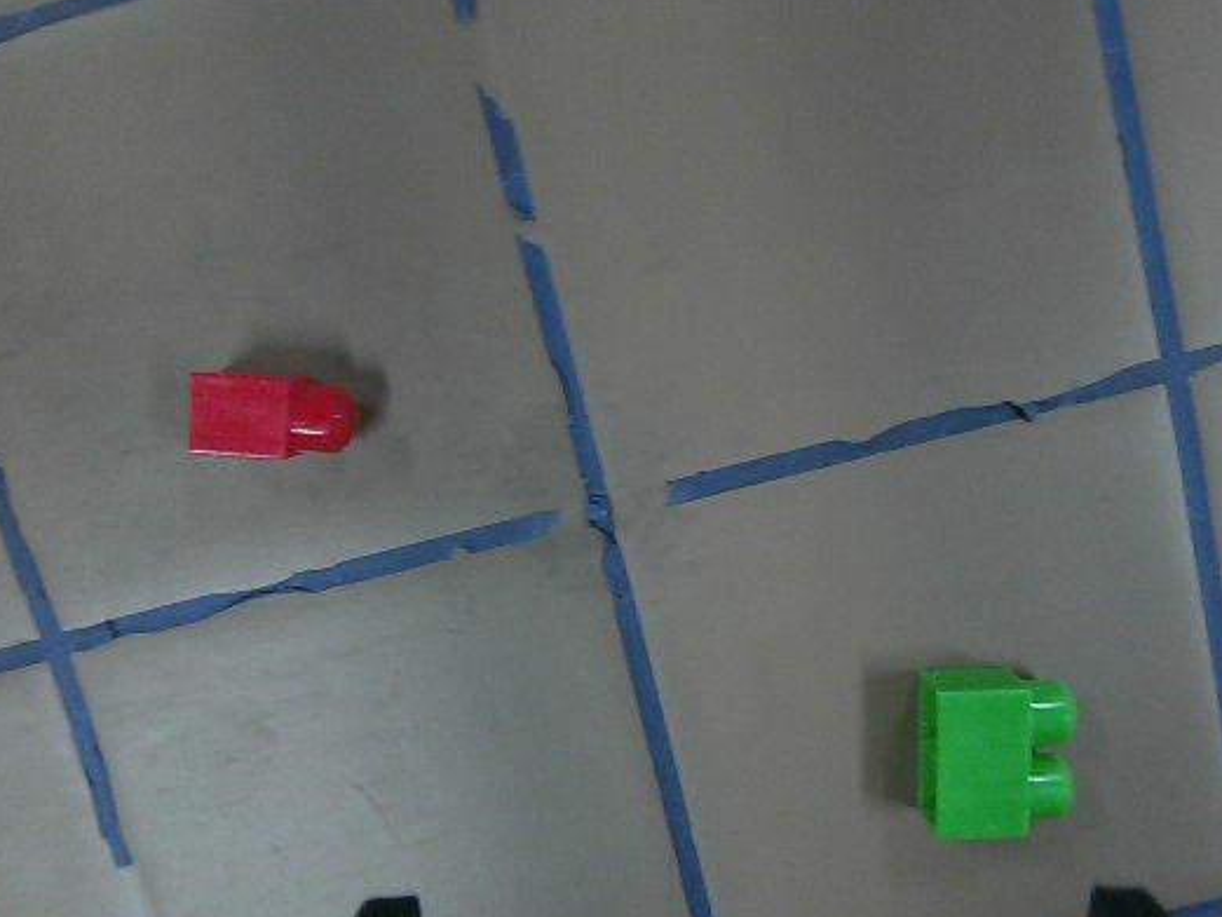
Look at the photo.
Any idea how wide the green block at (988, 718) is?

The green block at (988, 718) has a width of 5.6 centimeters.

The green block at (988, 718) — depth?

The green block at (988, 718) appears at a camera distance of 43.2 centimeters.

